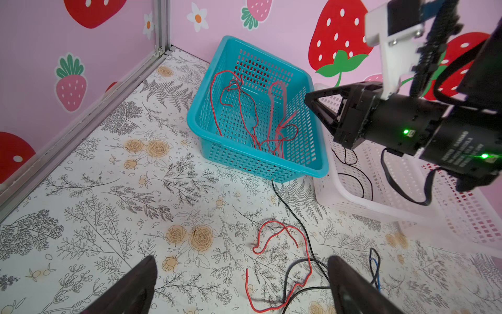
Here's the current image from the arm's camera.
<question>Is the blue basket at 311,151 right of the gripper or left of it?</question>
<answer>right</answer>
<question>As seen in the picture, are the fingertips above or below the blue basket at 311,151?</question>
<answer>below</answer>
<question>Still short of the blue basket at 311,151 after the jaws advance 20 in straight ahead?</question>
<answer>no</answer>
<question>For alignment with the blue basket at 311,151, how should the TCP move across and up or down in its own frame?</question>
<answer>right: 5.7 in and down: 2.1 in</answer>
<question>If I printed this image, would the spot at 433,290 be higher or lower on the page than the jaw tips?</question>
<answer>lower</answer>
